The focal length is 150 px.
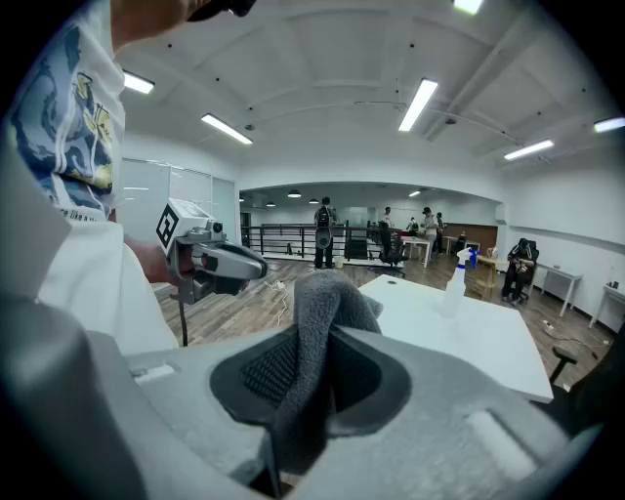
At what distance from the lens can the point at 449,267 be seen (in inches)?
133.09

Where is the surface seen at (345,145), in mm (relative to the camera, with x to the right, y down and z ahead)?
(698, -2505, 3058)

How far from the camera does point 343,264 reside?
12.519 ft

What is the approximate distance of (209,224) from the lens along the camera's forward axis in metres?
0.212

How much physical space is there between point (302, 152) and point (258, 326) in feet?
12.326

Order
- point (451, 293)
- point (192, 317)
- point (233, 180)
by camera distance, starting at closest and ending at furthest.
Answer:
point (451, 293) → point (192, 317) → point (233, 180)

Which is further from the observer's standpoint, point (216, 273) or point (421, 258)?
point (421, 258)

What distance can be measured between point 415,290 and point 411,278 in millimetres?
2514

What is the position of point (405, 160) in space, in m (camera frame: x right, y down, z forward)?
(2.140, -2.157, 2.884)

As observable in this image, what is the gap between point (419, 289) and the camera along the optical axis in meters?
0.752

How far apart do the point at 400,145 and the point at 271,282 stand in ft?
13.662

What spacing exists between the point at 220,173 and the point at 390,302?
435.3 centimetres

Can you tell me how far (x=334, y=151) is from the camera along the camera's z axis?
3.148 metres

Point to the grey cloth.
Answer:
[324,297]

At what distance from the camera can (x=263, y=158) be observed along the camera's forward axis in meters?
3.488

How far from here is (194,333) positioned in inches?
45.98

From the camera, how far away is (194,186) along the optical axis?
8.409 ft

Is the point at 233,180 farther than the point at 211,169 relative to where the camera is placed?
Yes
